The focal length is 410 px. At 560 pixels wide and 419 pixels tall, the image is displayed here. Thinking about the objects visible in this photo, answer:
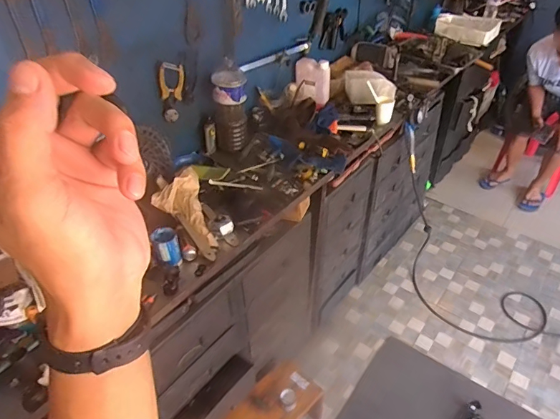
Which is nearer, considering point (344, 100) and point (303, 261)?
point (303, 261)

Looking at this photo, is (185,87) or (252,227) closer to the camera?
(252,227)

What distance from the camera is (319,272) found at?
5.536ft

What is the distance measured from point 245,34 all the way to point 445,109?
1410 millimetres

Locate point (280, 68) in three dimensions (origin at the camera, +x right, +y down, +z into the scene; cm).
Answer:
(0.5, -51.8, 154.2)

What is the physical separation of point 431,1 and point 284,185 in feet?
6.49

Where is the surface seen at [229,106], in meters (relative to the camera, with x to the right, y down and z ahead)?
(-0.153, -0.319, 1.307)

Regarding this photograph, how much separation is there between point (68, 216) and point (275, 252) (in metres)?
1.17

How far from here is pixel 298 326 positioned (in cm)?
174.5

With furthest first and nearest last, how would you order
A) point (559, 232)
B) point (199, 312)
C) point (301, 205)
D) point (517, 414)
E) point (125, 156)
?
point (559, 232), point (517, 414), point (301, 205), point (199, 312), point (125, 156)

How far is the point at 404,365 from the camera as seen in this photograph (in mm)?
1760

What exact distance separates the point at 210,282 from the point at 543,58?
2.18 m

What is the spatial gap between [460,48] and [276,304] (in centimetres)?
141.6

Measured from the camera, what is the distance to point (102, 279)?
236mm

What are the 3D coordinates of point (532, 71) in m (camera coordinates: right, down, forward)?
(1.455, -0.792, 2.307)

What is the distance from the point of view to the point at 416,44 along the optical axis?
2103 mm

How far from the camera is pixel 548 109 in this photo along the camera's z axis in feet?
7.77

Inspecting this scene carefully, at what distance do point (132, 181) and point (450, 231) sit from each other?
248.6 cm

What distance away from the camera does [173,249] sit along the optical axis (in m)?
1.00

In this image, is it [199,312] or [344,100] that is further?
[344,100]

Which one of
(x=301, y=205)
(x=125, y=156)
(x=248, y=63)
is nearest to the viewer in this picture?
(x=125, y=156)

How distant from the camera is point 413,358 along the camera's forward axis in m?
1.76

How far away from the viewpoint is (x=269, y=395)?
1.47 metres
